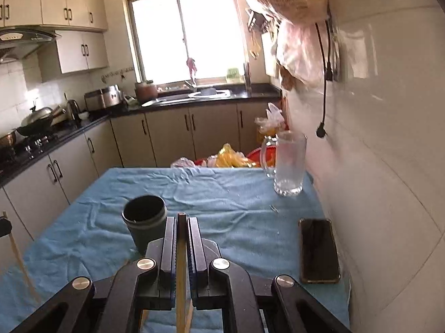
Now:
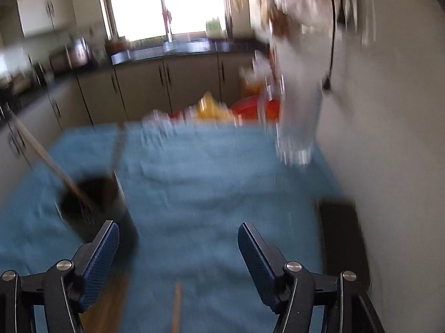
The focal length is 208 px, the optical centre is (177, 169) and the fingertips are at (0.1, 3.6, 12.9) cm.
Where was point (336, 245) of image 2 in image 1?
[311, 250]
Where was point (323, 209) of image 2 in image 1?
[303, 226]
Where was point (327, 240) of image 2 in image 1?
[304, 247]
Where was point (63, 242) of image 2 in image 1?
[113, 245]
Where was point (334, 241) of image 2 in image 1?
[310, 247]
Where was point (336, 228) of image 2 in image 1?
[313, 238]
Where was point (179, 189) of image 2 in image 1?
[200, 210]
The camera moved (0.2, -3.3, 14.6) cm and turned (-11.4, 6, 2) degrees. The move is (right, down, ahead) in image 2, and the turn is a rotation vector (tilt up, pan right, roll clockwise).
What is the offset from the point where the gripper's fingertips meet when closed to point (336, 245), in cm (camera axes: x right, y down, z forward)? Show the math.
In image 1: (311, 250)
Lens distortion: too large to triangulate
Depth by eye: about 20.9 cm
Right of the camera: about 21.8 cm
Down from the camera: about 10.5 cm
Offset = (right, down, depth) - fingertips = (21.8, 10.5, 20.9) - (0.1, 3.6, 12.9) = (21.7, 6.9, 8.0) cm
Is that point where the fingertips would close? no
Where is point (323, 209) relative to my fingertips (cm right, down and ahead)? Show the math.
In image 1: (303, 226)
Lens distortion: too large to triangulate
Depth by eye: about 25.9 cm
Right of the camera: about 22.5 cm
Down from the camera: about 6.3 cm
Offset = (right, down, depth) - fingertips = (22.5, 6.3, 25.9) - (0.1, 3.6, 12.9) = (22.4, 2.7, 13.0) cm
Is that point where the fingertips would close? no
